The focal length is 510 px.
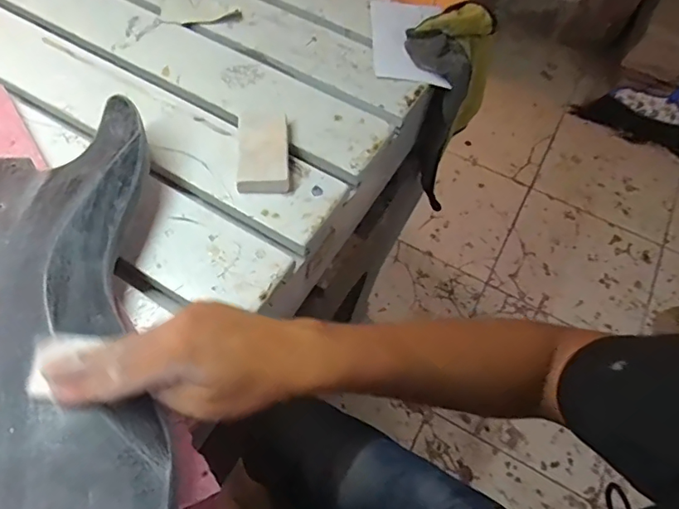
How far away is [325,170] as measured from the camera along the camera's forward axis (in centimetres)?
53.0

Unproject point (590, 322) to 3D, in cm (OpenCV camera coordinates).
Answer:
(64.6, 17.7, 139.4)

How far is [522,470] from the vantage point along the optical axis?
3.822ft

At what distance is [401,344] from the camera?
15.27 inches

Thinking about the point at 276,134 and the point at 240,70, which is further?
the point at 240,70

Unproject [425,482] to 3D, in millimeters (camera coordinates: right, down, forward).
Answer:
(100, 271, 611)

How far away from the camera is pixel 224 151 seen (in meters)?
0.514

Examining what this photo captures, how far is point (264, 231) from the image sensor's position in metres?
0.483

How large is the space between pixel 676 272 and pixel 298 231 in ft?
4.503

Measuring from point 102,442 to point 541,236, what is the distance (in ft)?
4.608

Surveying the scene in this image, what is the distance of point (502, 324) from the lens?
1.338ft

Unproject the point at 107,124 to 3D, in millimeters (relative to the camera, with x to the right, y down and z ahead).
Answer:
(-212, -118, 445)

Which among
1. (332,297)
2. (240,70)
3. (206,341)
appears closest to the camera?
(206,341)

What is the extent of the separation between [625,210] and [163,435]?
5.238 feet

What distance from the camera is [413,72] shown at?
2.010 feet

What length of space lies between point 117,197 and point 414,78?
37.2 cm

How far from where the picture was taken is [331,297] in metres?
0.739

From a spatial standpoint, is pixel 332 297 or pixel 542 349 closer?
pixel 542 349

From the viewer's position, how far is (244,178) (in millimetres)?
484

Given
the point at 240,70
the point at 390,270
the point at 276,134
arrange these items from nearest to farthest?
the point at 276,134 → the point at 240,70 → the point at 390,270

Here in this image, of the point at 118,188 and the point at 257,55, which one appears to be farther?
the point at 257,55

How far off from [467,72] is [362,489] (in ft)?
1.704

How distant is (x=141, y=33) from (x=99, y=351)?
441mm
